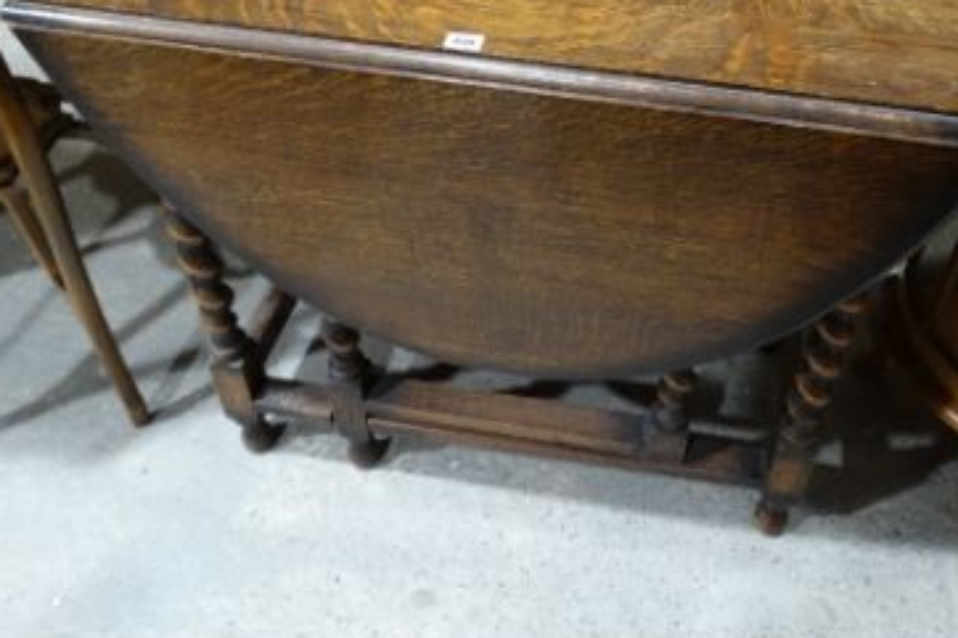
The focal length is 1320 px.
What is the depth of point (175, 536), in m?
1.683
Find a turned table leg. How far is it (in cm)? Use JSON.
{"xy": [223, 334], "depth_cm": 165.1}
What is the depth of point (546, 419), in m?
1.670
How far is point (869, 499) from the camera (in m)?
1.737
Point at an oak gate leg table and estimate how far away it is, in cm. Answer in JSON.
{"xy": [530, 128], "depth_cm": 127.5}
